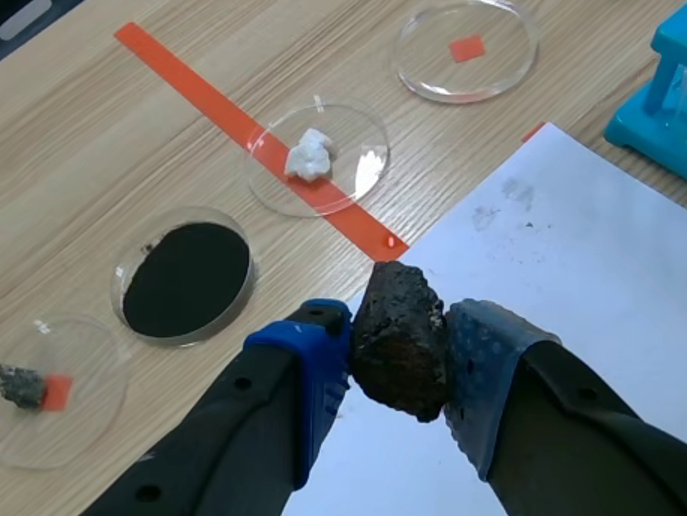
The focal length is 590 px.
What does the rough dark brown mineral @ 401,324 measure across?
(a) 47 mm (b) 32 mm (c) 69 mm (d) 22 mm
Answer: d
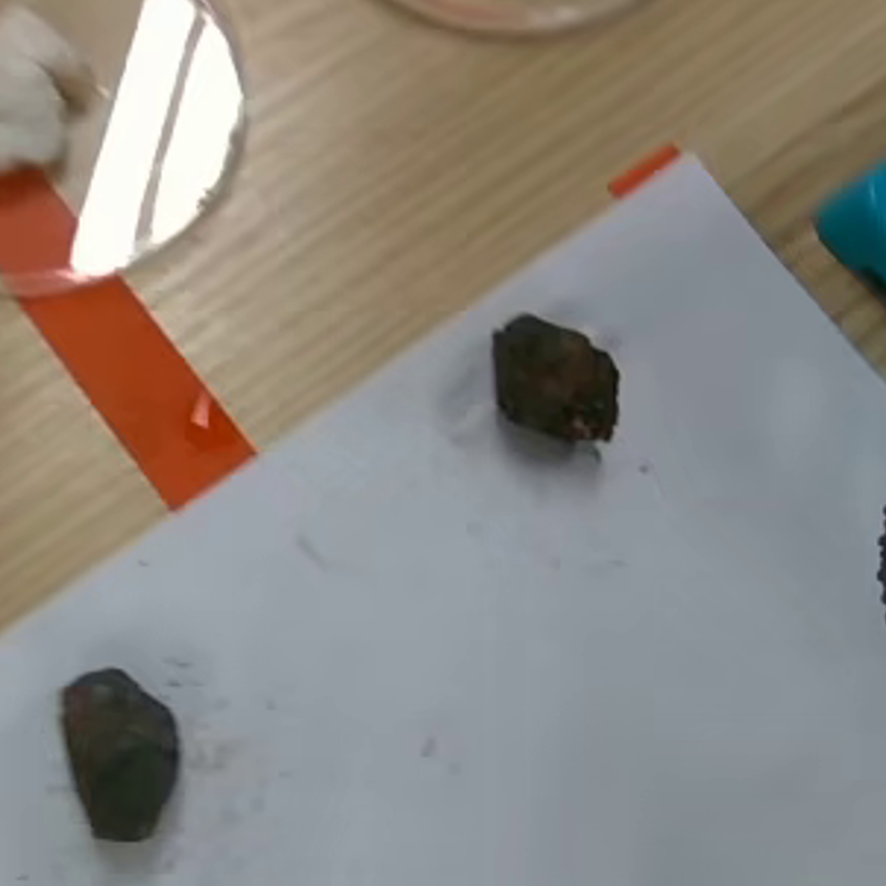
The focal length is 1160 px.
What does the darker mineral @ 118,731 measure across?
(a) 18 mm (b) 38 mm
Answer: a
